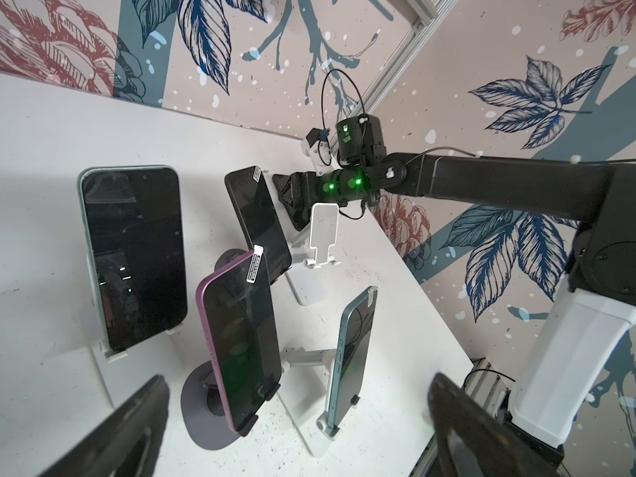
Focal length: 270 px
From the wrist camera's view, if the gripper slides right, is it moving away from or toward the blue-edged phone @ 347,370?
toward
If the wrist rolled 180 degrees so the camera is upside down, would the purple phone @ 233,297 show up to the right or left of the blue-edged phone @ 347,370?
right
